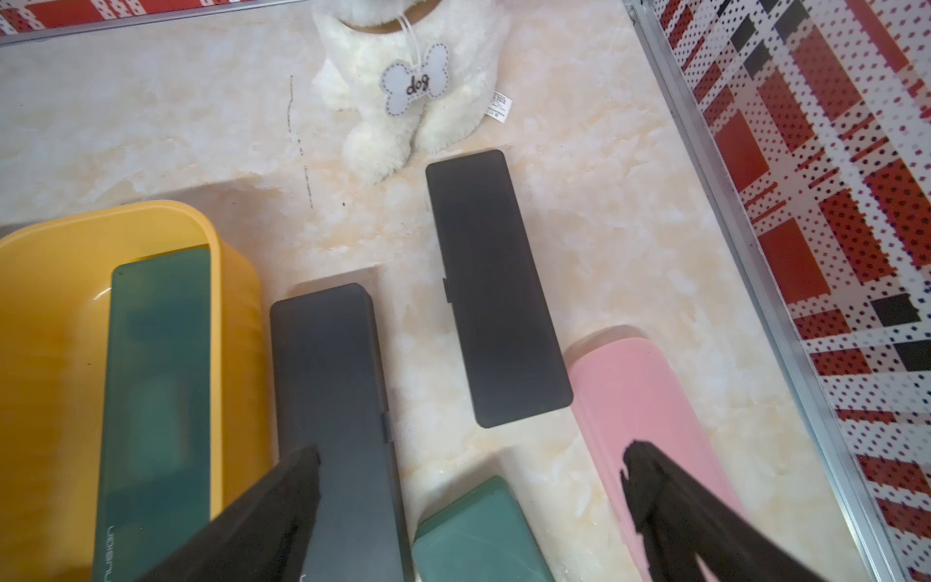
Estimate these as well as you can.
Q: In the frame, is the bone-shaped tag seen at <416, 85> left or right of the gripper jaws?
A: left
Q: Please indicate whether the robot's gripper is to the left or right of the plush dog seen at <363, 126> in the image.
A: right
Q: Which vertical direction in the image should the gripper move in to avoid contact with the plush dog seen at <363, 126>?
A: down
